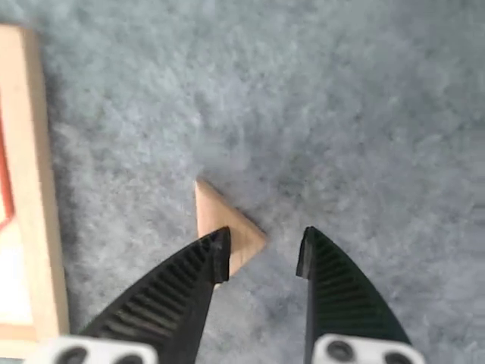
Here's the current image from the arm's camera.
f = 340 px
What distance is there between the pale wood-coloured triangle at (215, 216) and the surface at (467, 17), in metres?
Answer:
0.100
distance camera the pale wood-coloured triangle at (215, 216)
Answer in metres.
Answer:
0.122
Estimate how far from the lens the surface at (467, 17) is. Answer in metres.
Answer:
0.101
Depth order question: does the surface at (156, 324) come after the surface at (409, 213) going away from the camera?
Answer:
Nope
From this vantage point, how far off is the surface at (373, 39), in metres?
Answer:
0.103
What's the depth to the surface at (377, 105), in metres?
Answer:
0.110
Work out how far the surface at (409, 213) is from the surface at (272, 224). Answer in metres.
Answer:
0.050
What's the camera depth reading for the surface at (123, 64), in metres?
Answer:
0.106
